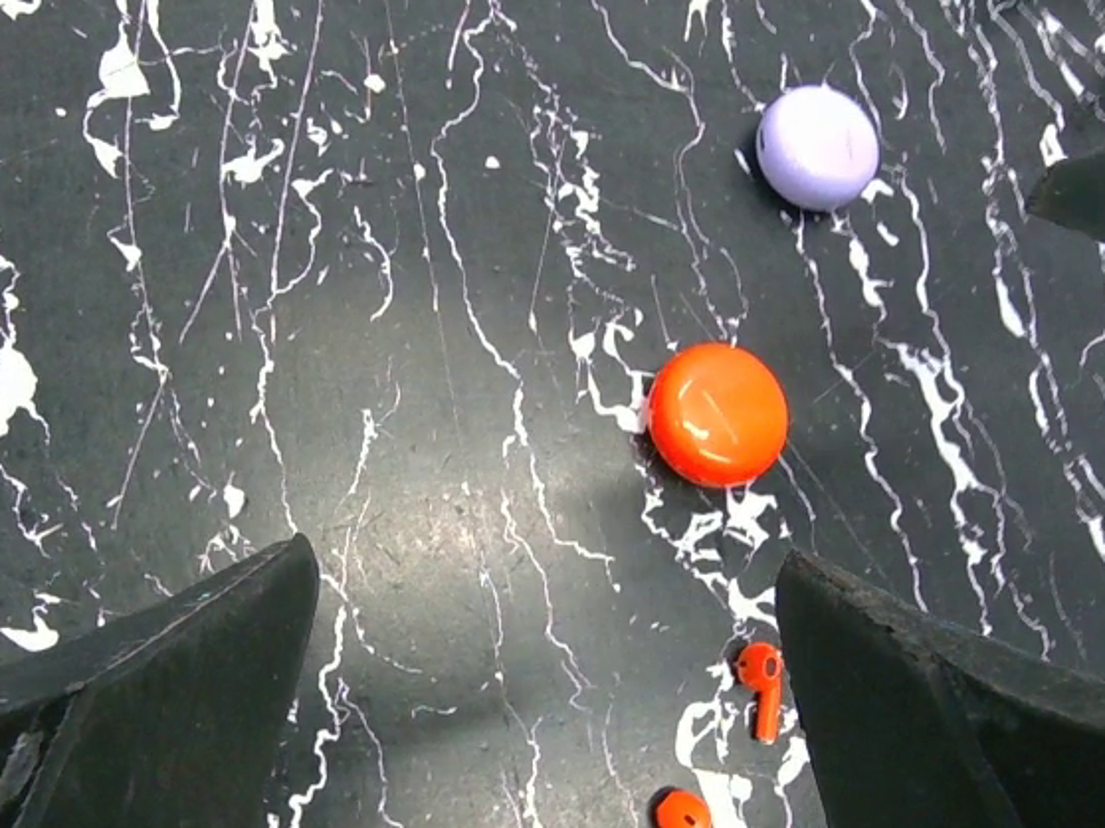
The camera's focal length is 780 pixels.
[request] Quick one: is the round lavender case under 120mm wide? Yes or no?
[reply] yes
